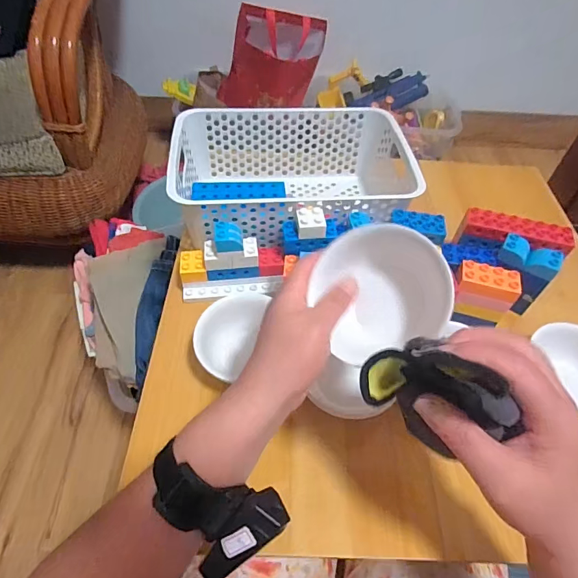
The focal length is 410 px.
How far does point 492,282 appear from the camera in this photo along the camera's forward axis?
1.492 feet

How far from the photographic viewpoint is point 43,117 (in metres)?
0.844

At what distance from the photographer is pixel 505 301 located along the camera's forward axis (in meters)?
0.459

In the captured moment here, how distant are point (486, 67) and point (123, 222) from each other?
144.8 cm

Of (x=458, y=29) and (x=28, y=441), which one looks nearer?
(x=28, y=441)

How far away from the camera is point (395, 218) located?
496 mm

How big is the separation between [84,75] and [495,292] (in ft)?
3.261

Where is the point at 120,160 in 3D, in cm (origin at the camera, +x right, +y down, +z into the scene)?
(-42.5, -32.5, 103.6)

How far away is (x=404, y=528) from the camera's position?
1.219 ft

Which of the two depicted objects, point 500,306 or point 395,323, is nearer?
point 395,323

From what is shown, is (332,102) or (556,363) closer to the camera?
(556,363)

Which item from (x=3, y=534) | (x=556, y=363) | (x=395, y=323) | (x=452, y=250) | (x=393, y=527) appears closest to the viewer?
(x=395, y=323)

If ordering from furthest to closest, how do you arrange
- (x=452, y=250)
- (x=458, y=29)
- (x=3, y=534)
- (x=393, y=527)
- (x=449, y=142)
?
(x=458, y=29), (x=449, y=142), (x=3, y=534), (x=452, y=250), (x=393, y=527)

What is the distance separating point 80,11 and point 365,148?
0.647 metres

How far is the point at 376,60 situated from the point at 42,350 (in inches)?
62.55

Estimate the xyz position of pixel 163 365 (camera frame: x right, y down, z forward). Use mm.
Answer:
(-140, 86, 459)

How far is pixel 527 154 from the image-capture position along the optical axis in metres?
1.608

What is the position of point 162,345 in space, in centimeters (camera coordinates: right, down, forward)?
(-14.7, 6.6, 47.5)

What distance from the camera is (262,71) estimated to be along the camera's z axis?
1.122m

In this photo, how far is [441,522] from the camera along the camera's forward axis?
0.372 metres

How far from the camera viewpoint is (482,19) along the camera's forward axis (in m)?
1.463

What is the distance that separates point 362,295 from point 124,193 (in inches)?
34.61

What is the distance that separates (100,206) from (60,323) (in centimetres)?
33.0
